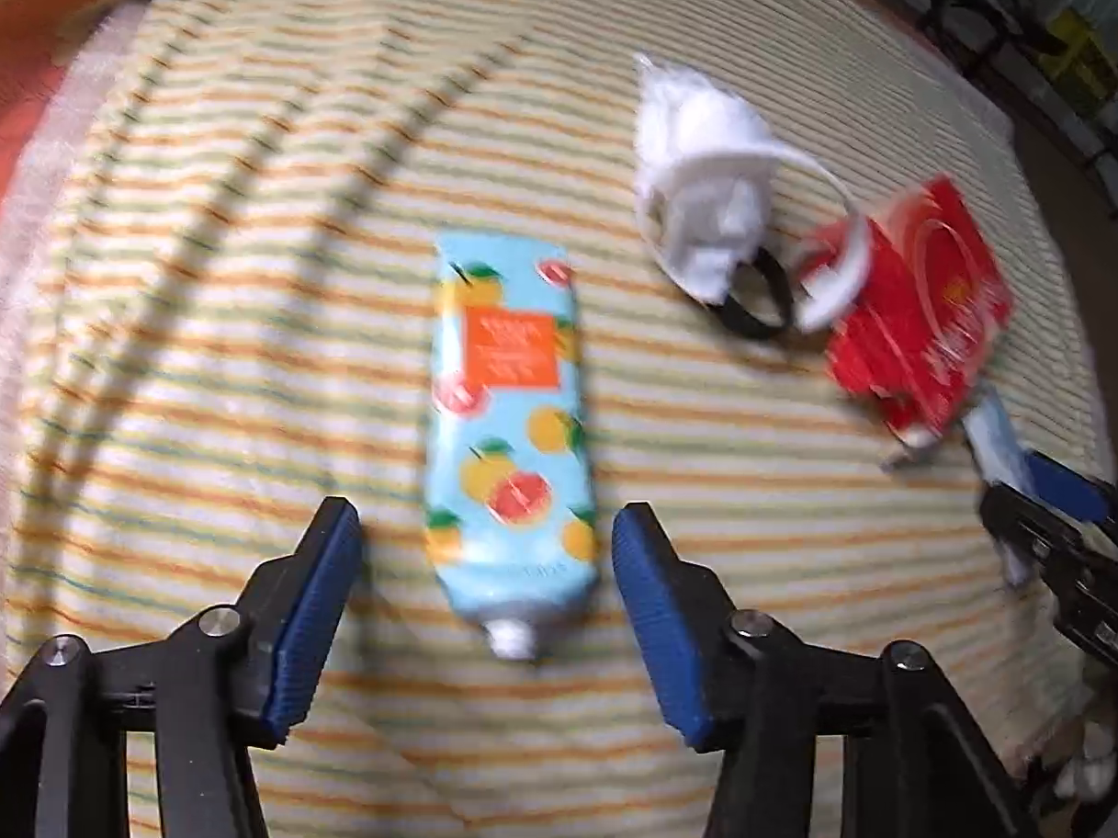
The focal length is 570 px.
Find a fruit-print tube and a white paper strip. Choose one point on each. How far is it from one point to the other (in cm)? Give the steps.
Fruit-print tube: at (508, 433), depth ≈ 12.9 cm
White paper strip: at (856, 261), depth ≈ 14.4 cm
Gap in the image plane ≈ 11.9 cm
Depth gap = 14.4 - 12.9 = 1.5 cm
Straight-line distance = √(gap in the image plane² + depth gap²) = √(11.9² + 1.5²) = 12.0 cm
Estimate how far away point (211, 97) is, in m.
0.16
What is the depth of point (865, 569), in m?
0.14
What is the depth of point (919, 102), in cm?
26.1
